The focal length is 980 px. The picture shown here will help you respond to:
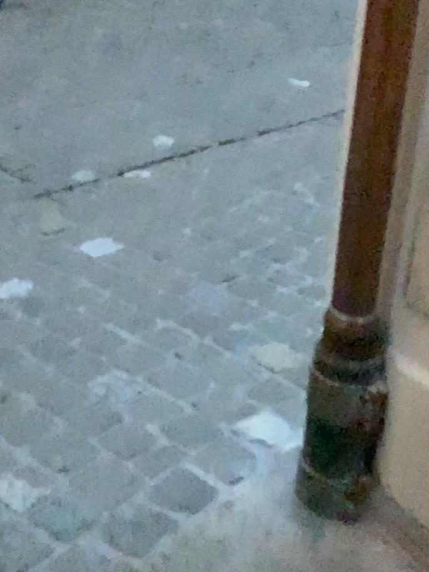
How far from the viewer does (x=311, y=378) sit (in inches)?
66.2

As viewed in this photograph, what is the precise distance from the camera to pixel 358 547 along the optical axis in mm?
1664

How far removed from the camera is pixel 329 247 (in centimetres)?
262

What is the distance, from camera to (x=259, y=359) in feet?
7.04

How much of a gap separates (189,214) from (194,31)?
2247 mm

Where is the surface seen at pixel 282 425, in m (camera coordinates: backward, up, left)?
(-1.94, -0.27, -0.13)

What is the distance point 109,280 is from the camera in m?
2.46

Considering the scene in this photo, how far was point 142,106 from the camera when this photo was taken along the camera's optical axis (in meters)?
3.77

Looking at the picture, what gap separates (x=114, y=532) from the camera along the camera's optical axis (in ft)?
5.37

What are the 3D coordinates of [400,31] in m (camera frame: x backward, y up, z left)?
(-1.38, 0.36, -0.26)

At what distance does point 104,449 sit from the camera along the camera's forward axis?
1830 millimetres

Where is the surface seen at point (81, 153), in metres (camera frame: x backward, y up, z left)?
(-3.28, 0.45, 0.45)

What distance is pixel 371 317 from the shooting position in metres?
1.66
